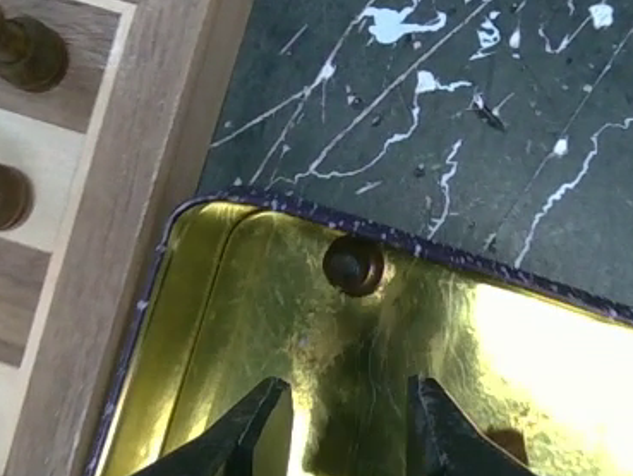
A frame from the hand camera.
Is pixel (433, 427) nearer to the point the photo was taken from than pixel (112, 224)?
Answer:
yep
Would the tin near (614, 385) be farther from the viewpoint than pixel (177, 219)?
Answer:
yep
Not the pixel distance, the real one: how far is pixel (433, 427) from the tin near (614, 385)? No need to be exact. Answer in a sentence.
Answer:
Measured in 3D, the distance from pixel (433, 427) to the tin near (614, 385) is 96 mm.
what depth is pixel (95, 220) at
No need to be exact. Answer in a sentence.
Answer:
In camera coordinates, pixel (95, 220) has a depth of 186 mm.
